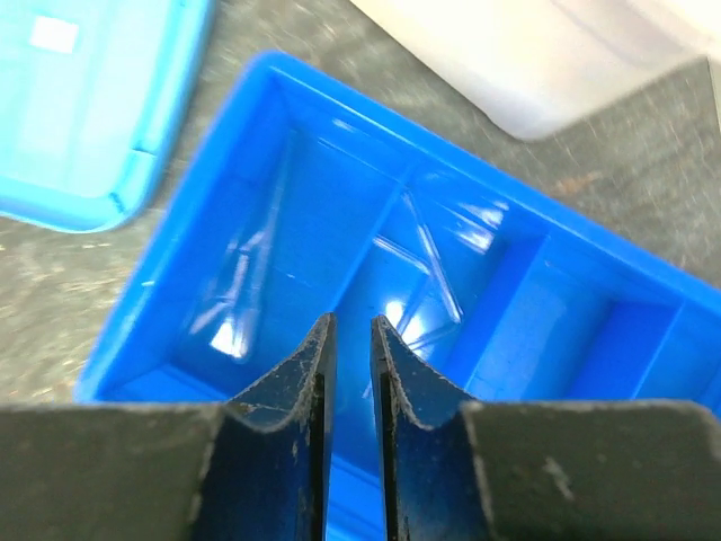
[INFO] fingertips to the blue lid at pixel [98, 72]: 262 mm
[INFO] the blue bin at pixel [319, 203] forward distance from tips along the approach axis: 138 mm
